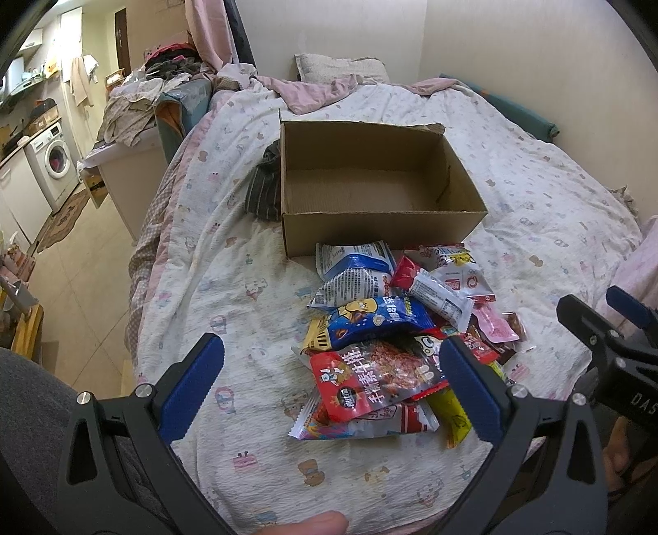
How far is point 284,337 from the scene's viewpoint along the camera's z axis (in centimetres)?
26.7

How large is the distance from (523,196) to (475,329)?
422 millimetres

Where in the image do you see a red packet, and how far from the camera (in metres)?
(374, 378), 0.180 metres

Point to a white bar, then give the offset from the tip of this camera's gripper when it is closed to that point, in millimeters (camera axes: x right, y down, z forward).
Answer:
(440, 296), offset (118, 0, 123)

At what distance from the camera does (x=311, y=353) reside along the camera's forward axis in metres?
0.21

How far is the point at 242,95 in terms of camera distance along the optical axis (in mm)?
581

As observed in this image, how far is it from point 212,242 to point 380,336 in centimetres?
27.8

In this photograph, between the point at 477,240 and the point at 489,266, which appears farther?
the point at 477,240

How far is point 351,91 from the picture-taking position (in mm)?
893

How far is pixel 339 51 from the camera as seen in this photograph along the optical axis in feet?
4.22

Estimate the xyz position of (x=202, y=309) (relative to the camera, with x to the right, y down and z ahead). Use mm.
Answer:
(-159, 56, 283)

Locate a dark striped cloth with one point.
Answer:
(265, 185)

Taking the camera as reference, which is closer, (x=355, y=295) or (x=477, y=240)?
(x=355, y=295)

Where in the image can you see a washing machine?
[51,163]

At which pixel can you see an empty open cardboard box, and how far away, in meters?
[370,230], 0.308 meters

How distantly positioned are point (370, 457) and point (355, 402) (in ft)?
0.25

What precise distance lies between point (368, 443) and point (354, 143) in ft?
1.38

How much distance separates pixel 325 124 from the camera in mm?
350

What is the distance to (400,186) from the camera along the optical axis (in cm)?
44.0

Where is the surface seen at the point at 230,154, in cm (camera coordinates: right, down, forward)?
(-20.6, -22.6, 46.0)

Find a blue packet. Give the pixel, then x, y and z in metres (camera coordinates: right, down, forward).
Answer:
[374,317], at (0.039, 0.047, 0.222)

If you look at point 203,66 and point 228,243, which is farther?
point 203,66

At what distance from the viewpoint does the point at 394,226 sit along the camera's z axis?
0.31 meters
